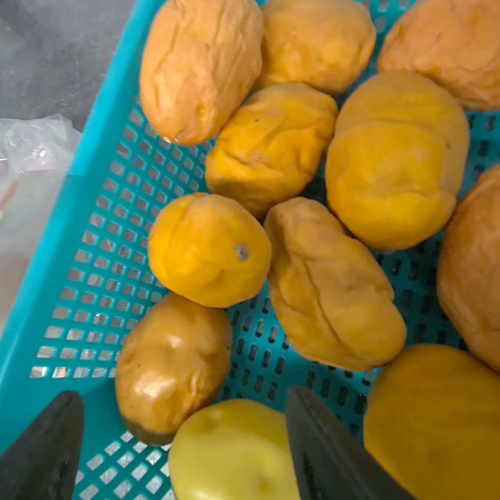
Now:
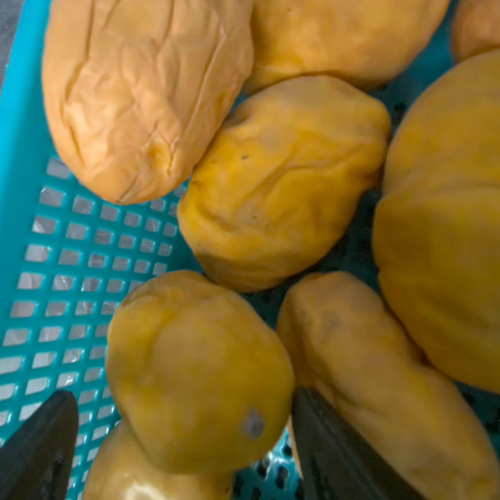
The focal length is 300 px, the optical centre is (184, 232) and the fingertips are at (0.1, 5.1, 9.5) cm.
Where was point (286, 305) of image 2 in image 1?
[269, 216]
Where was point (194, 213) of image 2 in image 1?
[222, 155]
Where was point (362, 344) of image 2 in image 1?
[317, 226]
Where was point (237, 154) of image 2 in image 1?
[252, 119]
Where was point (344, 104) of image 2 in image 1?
[313, 94]
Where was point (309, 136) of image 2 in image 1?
[294, 110]
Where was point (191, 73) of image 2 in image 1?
[225, 64]
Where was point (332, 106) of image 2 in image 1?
[307, 94]
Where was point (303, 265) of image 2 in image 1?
[288, 193]
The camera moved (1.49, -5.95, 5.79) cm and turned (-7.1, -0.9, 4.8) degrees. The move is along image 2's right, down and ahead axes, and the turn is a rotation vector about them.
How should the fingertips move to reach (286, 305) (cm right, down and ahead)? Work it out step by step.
In image 1: (269, 216)
Lens distortion: small
Without the rotation = (269, 216) rotated by (7.1, 0.9, -4.8) degrees = (272, 171)
Disparity in y = 171 - 305 = -134 px
Pixels from centre = 171 - 232 = -61 px
Depth = (focal length * move down - pixels from centre * move ahead) / disparity = (300 * (-5.95) - (-61) * 5.79) / (-134) = (-1785 - (-353.19)) / (-134) = -1431.81 / (-134) = 10.7 cm
Right of the camera ≈ 3.6 cm
Down from the camera ≈ 2.4 cm
Offset = (right, down, depth) - fingertips = (3.6, 2.4, 10.7) - (0.1, 5.1, 9.5) = (3.5, -2.7, 1.2) cm
If I closed now, would that point be between the fingertips? no
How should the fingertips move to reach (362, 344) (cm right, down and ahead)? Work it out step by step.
In image 1: (317, 226)
Lens distortion: small
Without the rotation = (317, 226) rotated by (7.1, 0.9, -4.8) degrees = (322, 177)
Disparity in y = 177 - 344 = -167 px
Pixels from centre = 177 - 232 = -55 px
Depth = (focal length * move down - pixels from centre * move ahead) / disparity = (300 * (-5.95) - (-55) * 5.79) / (-167) = (-1785 - (-318.45)) / (-167) = -1466.55 / (-167) = 8.8 cm
Right of the camera ≈ 5.2 cm
Down from the camera ≈ 3.0 cm
Offset = (right, down, depth) - fingertips = (5.2, 3.0, 8.8) - (0.1, 5.1, 9.5) = (5.1, -2.1, -0.7) cm
If I closed now, would that point be between the fingertips? no
